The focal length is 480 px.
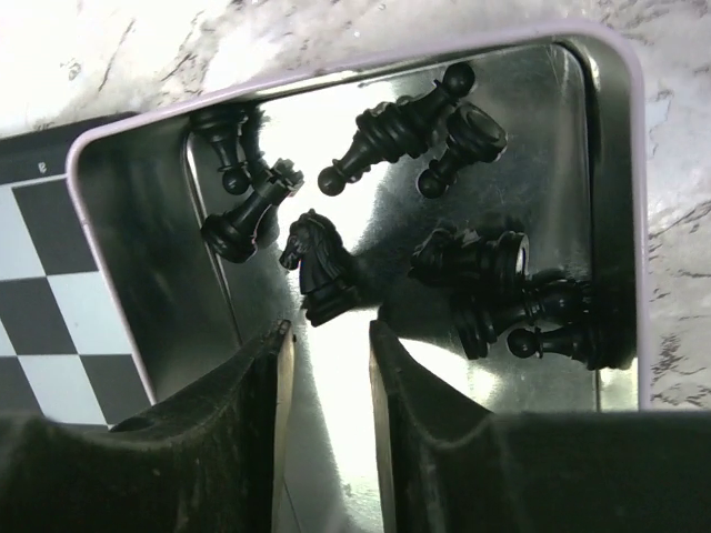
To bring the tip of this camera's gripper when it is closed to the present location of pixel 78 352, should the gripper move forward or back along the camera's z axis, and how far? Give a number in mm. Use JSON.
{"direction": "forward", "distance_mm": 26}

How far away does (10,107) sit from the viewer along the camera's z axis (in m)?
0.164

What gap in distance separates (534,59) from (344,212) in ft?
0.208

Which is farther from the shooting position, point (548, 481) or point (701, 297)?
point (701, 297)

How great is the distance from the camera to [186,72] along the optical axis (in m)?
0.143

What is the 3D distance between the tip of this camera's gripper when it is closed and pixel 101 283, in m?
0.079

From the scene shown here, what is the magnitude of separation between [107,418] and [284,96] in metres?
0.140

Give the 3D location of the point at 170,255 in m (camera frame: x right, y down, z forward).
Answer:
(-0.054, -0.003, 0.141)

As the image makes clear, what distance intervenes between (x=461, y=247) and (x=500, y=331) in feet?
0.083

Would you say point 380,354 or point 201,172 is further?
point 201,172

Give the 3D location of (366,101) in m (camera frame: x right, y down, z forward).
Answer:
(0.003, -0.044, 0.130)

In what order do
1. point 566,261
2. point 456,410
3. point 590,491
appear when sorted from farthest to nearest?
point 566,261
point 456,410
point 590,491

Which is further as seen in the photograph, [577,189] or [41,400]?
[41,400]

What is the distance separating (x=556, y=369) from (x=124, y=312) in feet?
0.396

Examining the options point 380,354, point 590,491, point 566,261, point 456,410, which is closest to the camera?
point 590,491

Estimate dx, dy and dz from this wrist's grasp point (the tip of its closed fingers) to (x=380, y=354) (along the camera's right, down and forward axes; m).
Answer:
(0.014, 0.001, -0.038)

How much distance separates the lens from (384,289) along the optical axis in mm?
149

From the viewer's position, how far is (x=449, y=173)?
0.411ft

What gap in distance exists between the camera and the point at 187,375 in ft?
0.457

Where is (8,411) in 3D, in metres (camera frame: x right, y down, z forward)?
(-0.147, 0.062, 0.199)

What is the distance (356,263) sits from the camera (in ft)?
0.487

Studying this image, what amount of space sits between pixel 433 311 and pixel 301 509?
10.5 cm

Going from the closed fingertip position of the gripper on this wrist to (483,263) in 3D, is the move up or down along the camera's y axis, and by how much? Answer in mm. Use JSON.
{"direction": "up", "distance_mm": 20}

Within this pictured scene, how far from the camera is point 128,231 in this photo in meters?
0.121

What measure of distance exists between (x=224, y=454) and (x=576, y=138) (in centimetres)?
10.7

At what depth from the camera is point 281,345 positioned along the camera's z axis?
121 millimetres

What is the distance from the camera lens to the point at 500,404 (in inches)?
6.02
